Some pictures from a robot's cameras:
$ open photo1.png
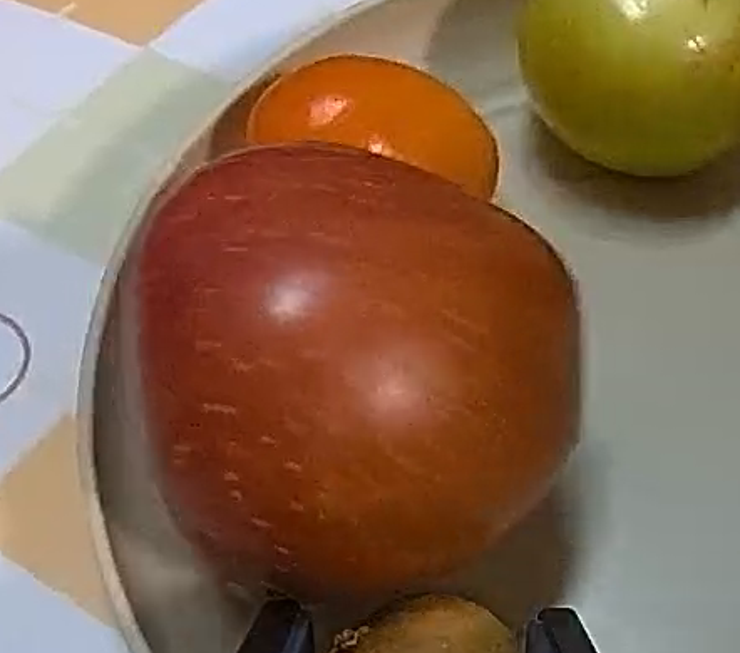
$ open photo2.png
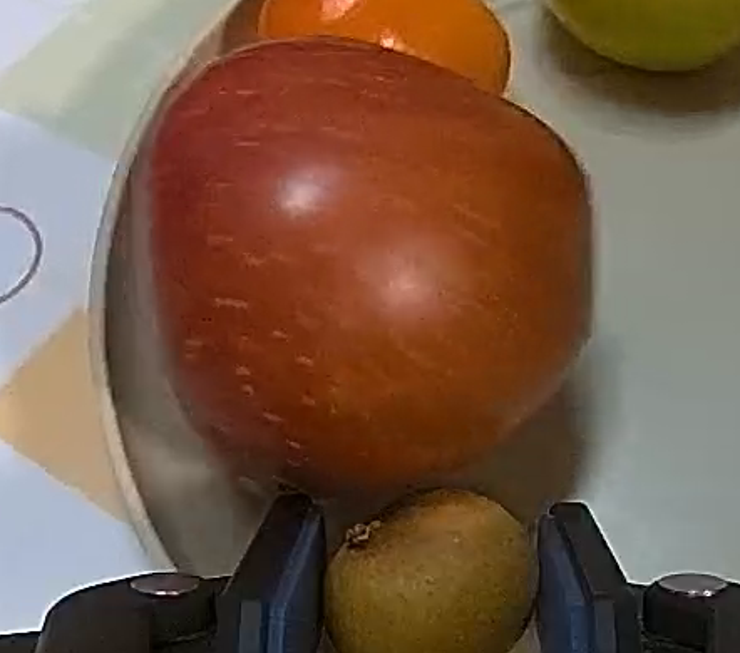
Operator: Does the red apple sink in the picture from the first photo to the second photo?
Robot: no
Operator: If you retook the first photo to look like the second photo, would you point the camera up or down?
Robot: down
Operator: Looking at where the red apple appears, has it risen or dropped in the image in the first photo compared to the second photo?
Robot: dropped
